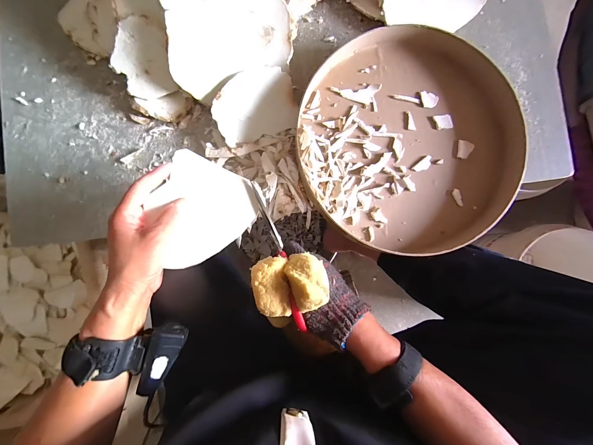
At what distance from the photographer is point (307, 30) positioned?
398mm

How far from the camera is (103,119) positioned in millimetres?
382

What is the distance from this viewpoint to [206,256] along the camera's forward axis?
297mm

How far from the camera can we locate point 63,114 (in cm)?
38.3

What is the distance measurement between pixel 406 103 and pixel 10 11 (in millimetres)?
587

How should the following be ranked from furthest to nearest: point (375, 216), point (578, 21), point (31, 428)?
point (578, 21) → point (375, 216) → point (31, 428)

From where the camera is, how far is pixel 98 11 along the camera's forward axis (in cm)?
36.6

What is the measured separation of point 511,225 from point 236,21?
3.327 ft

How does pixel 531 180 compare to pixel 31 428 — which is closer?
pixel 31 428

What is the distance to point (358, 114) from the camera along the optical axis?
1.249ft

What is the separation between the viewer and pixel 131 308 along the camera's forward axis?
0.845 ft

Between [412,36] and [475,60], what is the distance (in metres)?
0.093

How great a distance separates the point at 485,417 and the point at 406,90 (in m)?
0.400

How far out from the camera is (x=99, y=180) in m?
0.376

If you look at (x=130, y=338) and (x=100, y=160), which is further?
(x=100, y=160)

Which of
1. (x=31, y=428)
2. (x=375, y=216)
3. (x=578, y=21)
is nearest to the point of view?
(x=31, y=428)

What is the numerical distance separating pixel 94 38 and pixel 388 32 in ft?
1.329

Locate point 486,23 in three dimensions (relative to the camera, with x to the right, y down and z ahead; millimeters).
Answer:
(286, -301, 400)

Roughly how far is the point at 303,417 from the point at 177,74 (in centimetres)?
41.2

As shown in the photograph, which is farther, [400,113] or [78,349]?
[400,113]

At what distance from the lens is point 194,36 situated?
0.326 meters

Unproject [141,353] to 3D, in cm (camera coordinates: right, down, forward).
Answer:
(-15.6, 13.2, 26.7)

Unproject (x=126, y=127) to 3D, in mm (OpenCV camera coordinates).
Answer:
(-245, -137, 382)
